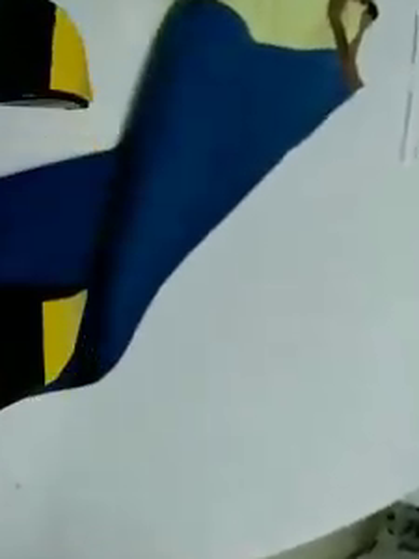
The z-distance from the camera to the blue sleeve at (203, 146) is 8.2 in.
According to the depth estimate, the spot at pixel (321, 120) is 11.2 in from the camera.
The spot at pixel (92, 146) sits 6.9 in from the camera.
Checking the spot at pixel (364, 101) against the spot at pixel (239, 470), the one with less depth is the spot at pixel (239, 470).
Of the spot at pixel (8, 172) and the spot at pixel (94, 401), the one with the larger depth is the spot at pixel (94, 401).
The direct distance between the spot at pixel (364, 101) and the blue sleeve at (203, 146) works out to 8.9 in.
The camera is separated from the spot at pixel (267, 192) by 10.2 in.
